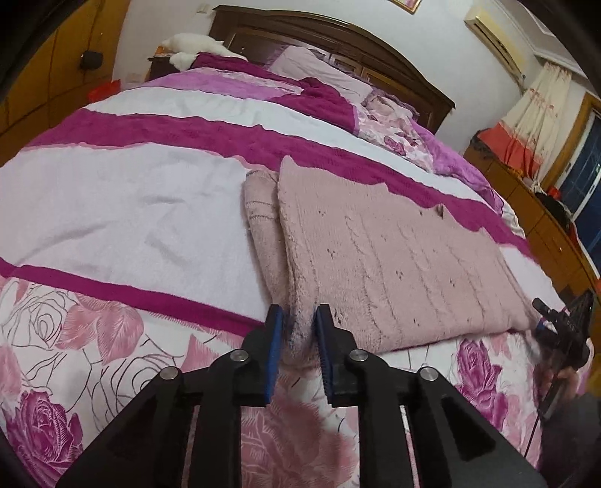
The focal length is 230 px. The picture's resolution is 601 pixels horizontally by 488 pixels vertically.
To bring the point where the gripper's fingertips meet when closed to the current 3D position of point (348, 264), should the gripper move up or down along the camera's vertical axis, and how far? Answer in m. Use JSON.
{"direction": "up", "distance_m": 0.025}

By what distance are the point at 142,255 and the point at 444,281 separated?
0.278m

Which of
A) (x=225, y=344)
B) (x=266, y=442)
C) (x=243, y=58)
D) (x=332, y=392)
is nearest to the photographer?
(x=332, y=392)

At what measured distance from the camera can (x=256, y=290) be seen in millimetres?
152

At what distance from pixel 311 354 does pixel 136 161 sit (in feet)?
0.839

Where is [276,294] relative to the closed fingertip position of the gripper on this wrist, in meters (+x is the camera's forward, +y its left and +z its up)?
(0.015, 0.015, 0.007)

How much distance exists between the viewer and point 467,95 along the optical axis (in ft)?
4.430

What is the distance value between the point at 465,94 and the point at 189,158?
7.948 ft

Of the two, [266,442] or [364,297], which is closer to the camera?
[266,442]

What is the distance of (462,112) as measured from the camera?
1.493m

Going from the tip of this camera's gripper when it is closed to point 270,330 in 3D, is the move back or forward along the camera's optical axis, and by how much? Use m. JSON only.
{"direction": "back", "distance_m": 0.033}

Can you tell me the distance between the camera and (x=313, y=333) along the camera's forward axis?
0.404ft

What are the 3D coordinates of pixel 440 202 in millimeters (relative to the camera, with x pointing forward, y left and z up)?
(442, -312, 111)

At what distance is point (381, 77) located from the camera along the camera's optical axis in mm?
1319

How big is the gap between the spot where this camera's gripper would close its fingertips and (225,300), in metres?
0.048

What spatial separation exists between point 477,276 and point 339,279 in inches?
9.24

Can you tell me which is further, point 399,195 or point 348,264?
point 399,195

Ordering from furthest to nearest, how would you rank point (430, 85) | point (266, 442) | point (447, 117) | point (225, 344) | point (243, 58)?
point (447, 117)
point (430, 85)
point (243, 58)
point (225, 344)
point (266, 442)

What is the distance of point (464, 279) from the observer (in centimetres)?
23.4

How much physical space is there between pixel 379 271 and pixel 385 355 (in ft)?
0.232

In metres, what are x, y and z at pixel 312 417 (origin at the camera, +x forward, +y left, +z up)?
(0.102, -0.006, -0.090)

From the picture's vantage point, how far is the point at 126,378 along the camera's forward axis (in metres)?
0.083

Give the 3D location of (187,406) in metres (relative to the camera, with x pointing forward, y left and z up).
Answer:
(0.058, 0.038, -0.053)

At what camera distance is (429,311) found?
173 mm

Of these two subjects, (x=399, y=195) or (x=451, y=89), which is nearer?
(x=399, y=195)

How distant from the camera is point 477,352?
0.173m

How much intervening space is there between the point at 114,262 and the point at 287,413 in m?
0.147
